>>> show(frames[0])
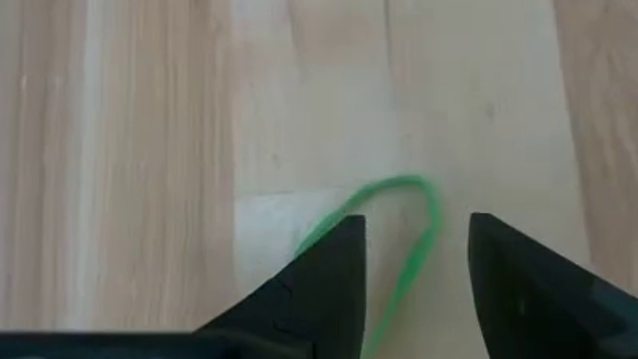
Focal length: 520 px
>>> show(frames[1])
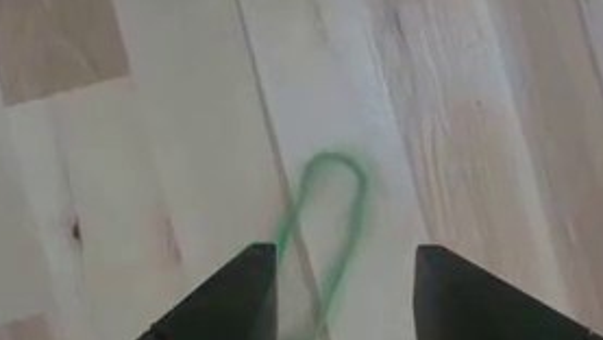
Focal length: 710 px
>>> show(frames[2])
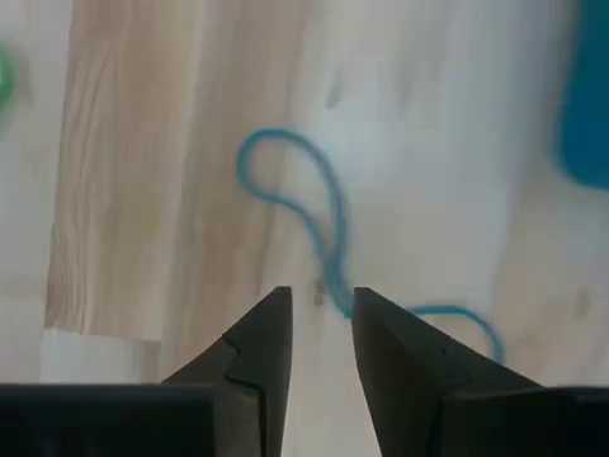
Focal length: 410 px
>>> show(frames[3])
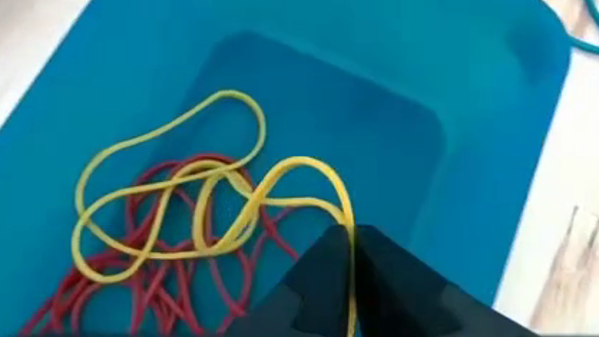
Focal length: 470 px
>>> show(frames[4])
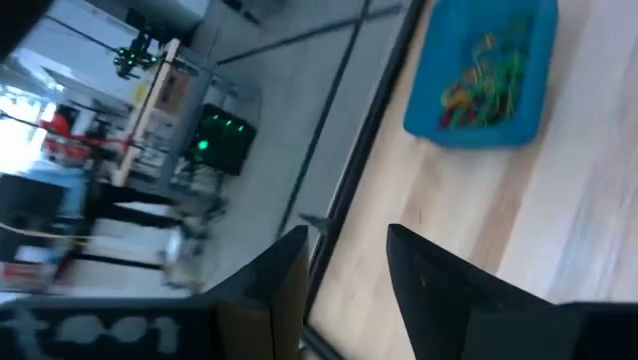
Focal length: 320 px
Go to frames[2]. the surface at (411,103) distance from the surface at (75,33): 123 millimetres
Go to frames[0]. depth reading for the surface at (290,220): 136 millimetres
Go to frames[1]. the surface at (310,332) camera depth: 256 millimetres
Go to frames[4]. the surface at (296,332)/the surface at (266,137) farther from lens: the surface at (266,137)
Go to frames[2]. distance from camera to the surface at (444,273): 173 millimetres
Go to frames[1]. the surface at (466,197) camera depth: 260 millimetres
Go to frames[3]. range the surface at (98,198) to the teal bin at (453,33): 133 millimetres
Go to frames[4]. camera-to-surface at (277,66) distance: 2890 millimetres
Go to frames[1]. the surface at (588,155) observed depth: 263 millimetres
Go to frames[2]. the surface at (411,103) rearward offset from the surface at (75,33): 24 millimetres
